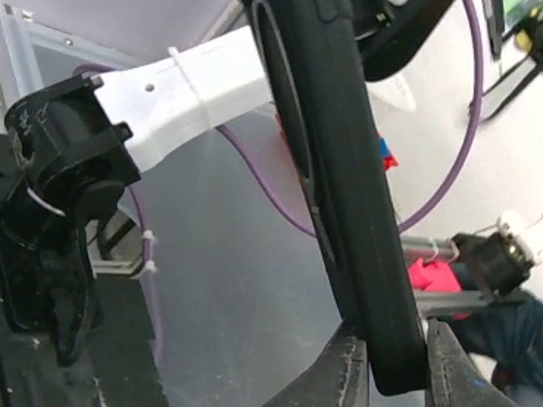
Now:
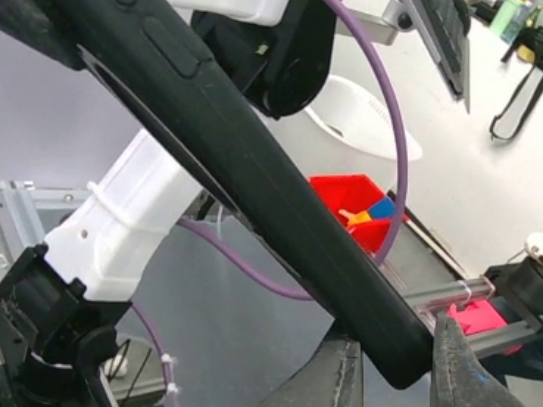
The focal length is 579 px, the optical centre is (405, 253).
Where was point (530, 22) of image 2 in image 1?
[535, 12]
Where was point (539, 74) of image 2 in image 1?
[531, 64]
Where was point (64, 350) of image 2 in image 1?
[68, 189]
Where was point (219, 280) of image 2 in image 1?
[208, 173]
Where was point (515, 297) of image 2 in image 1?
[476, 267]
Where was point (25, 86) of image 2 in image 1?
out of view
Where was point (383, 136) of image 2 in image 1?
hidden
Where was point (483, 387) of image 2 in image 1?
on the gripper
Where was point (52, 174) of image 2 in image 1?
[54, 12]
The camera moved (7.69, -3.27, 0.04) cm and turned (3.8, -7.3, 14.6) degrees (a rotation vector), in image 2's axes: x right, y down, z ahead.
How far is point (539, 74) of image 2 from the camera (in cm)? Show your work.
In image 1: (531, 64)
Lens distortion: small
Without the rotation = (531, 64) rotated by (-3.8, 7.3, -14.6) degrees = (558, 65)
Disparity in x = 558 - 539 = 19 px
Pixels from centre = 558 - 405 = 153 px
Depth = (focal length * move right - pixels from centre * move ahead) / disparity = (579 * 7.69 - 153 * 0.04) / 19 = (4452.51 - 6.12) / 19 = 4446.39 / 19 = 234.0 cm
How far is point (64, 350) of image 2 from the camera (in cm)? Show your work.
In image 1: (68, 189)
Lens distortion: too large to triangulate
Depth: about 45.5 cm
